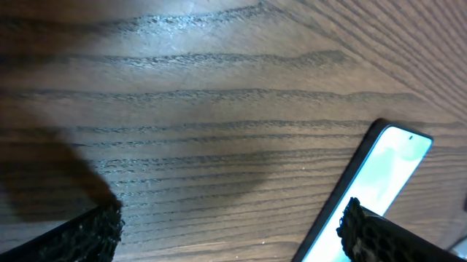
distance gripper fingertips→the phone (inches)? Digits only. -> 5.1
